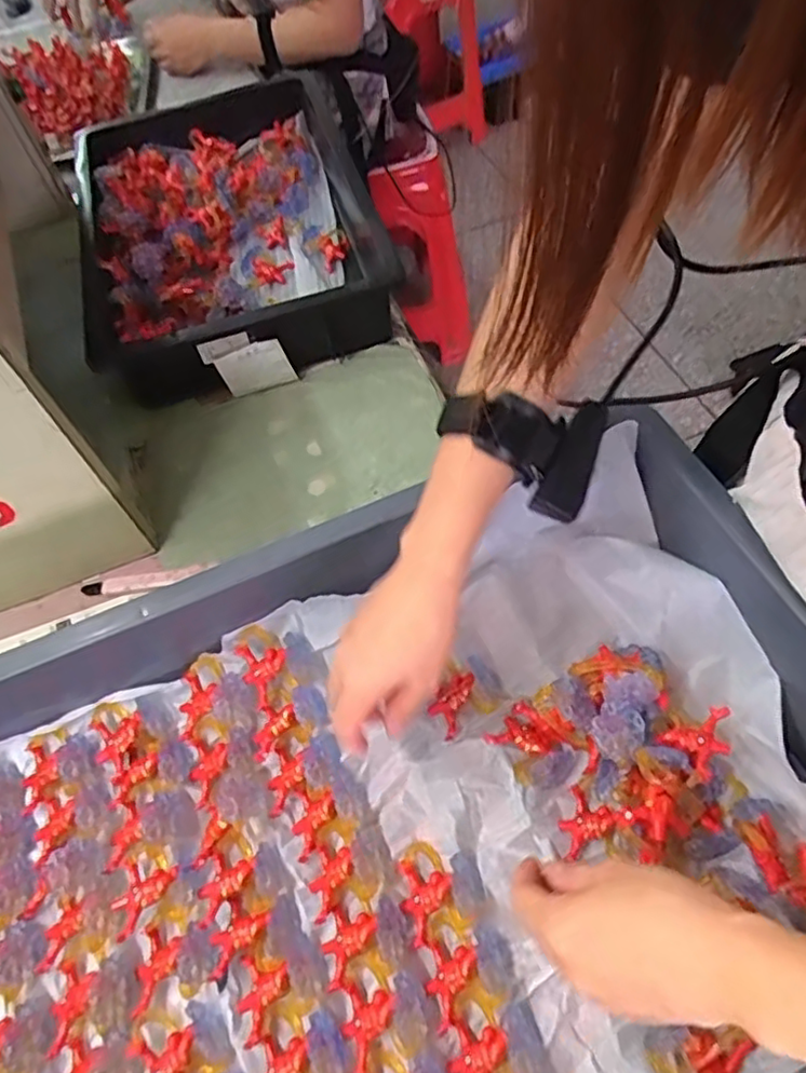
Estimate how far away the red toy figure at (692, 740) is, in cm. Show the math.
Edges: (729, 710), (688, 758)
True size ~ 4.0 cm
Size in the image = sqrt((729 - 688)**2 + (758 - 710)**2) = 63 px
Focal length ~ 680 px
Distance = focal length * true size / size in the image = 680 * 4.0 / 63 = 43.2 cm
